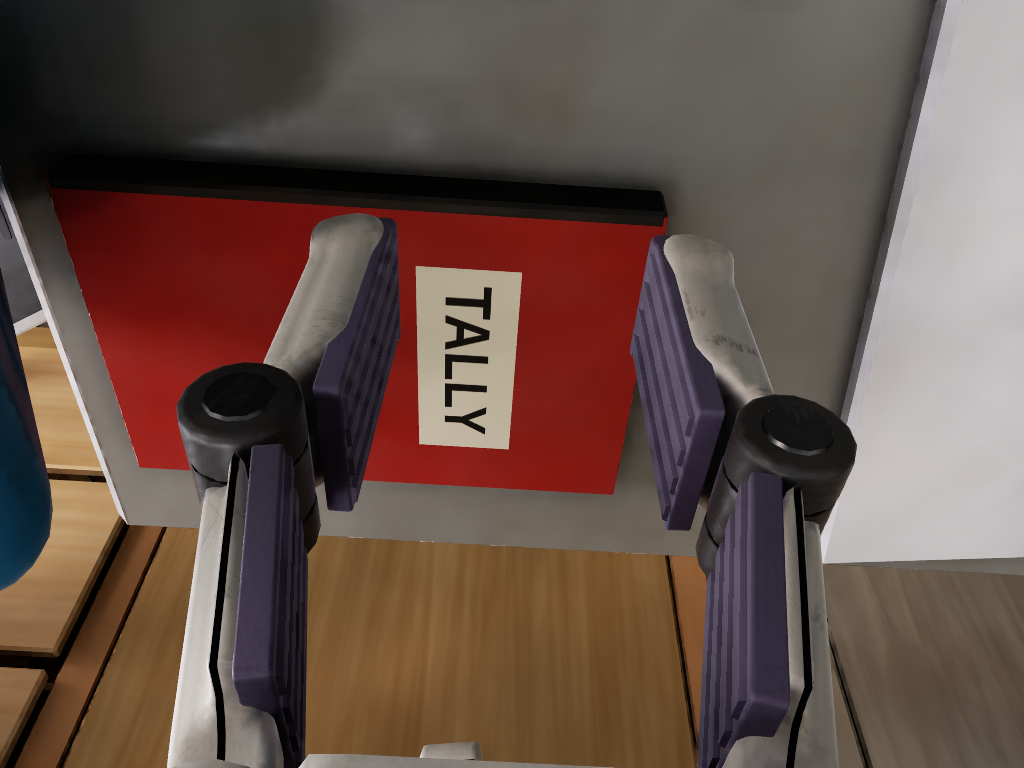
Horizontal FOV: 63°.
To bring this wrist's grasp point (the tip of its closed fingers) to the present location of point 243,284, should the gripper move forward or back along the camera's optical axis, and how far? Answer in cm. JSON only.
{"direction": "forward", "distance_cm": 10.6}

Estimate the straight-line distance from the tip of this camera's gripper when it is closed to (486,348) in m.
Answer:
0.119

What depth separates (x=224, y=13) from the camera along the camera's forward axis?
0.206 meters

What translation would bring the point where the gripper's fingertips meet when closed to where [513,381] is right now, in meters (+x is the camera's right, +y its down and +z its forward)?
(-0.001, 0.007, 0.126)

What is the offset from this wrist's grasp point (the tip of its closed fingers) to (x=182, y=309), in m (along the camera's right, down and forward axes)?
(-0.098, -0.014, 0.112)

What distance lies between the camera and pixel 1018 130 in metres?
0.210

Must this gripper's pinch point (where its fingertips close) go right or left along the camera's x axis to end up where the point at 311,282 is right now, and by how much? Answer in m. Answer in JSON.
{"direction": "left", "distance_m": 0.030}

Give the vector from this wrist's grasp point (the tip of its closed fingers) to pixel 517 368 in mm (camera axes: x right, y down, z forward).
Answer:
(1, 3, 123)

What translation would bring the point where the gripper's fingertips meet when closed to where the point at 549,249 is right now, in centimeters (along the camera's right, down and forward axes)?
(0.9, -2.9, 9.6)

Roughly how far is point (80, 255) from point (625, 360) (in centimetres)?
16.0

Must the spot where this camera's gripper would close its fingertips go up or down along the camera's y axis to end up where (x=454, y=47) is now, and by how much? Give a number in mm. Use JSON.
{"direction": "up", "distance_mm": 76}

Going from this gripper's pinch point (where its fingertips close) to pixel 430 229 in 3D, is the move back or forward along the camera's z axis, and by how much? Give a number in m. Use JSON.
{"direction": "forward", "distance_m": 0.093}

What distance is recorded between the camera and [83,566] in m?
0.890

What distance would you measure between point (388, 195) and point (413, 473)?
10.6 centimetres

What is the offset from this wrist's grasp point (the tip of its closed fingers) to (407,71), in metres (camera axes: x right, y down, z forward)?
(-0.028, -0.072, 0.078)

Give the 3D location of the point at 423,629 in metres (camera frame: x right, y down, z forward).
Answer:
(-0.092, 0.256, 0.874)

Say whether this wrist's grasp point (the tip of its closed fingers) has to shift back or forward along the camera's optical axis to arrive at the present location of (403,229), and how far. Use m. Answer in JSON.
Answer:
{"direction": "forward", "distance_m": 0.093}

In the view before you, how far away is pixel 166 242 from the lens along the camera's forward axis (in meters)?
0.234

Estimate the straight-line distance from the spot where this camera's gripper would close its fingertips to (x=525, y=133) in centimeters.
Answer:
10.6

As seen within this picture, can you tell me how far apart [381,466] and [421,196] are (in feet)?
0.342
